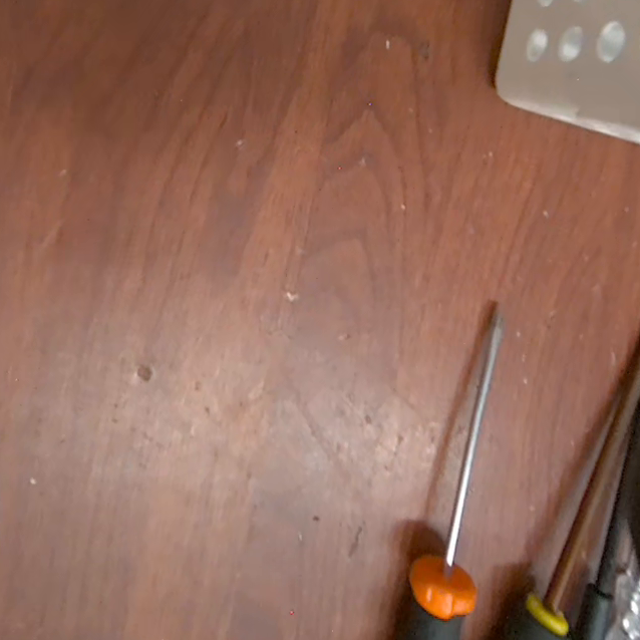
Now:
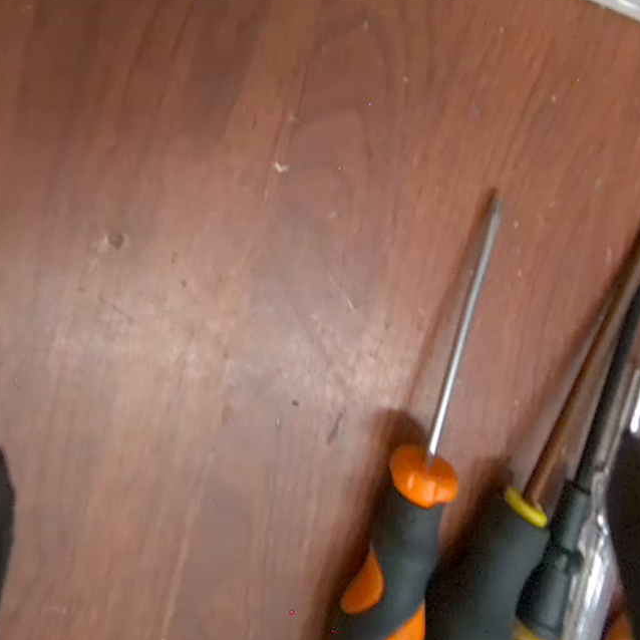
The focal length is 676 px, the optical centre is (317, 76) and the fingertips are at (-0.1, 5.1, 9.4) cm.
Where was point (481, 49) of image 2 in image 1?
[472, 173]
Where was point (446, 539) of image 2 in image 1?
out of view
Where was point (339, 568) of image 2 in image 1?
out of view
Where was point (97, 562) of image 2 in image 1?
out of view
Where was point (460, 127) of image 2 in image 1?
[458, 247]
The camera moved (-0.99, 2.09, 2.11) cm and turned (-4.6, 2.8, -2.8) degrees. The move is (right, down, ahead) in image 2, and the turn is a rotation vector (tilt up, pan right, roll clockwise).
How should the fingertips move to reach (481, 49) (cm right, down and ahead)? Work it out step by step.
Match in image 1: (472, 173)
Lens distortion: small, but non-square pixels can throw off triangulation
Depth ≈ 19.5 cm
Right of the camera = (x - centre x) × depth / focal length = (481 - 317) × 19.5 / 676 = 4.7 cm
Down from the camera = (y - centre y) × depth / focal length = (49 - 76) × 19.5 / 676 = -0.8 cm
From the fingertips = (right, down, depth) - fingertips = (4.7, -0.8, 19.5) - (-0.1, 5.1, 9.4) = (4.8, -5.9, 10.1) cm
Between the fingers? no
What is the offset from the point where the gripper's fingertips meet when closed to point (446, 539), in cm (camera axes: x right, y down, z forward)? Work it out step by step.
Match in image 1: out of view, so can't triangulate
Depth ≈ 21.3 cm
Right of the camera ≈ 4.1 cm
Down from the camera ≈ 13.6 cm
From the fingertips = (right, down, depth) - fingertips = (4.1, 13.6, 21.3) - (-0.1, 5.1, 9.4) = (4.2, 8.5, 11.9) cm
Between the fingers? no
